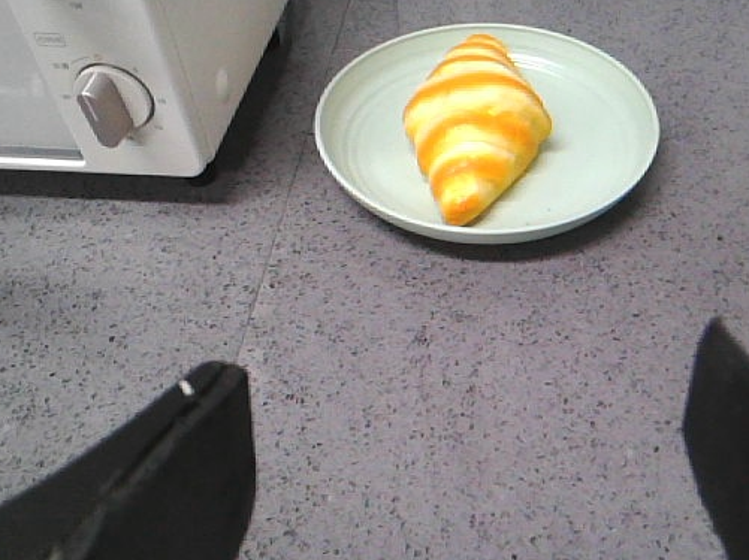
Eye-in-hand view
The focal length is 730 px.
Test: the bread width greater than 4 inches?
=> no
